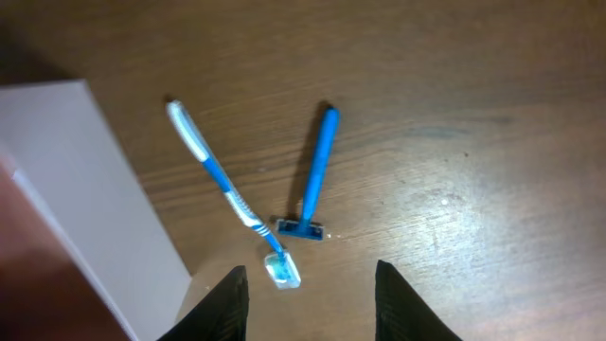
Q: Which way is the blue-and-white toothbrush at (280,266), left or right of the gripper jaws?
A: left
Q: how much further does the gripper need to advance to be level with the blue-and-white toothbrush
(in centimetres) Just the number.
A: 14.8
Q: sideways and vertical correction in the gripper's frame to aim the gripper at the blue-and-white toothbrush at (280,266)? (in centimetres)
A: left: 1.9, down: 12.8
